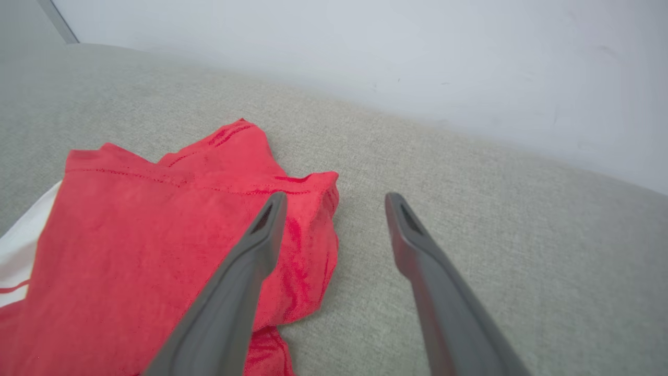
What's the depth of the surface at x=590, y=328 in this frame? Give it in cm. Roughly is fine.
About 15 centimetres.
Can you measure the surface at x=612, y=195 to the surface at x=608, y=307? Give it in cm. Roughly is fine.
About 13 centimetres.
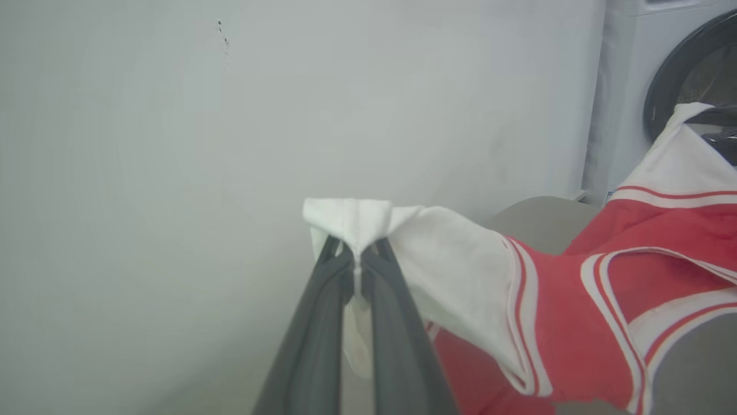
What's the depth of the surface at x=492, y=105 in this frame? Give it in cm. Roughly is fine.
About 71 centimetres.
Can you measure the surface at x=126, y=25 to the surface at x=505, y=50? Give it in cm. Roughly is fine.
About 74 centimetres.
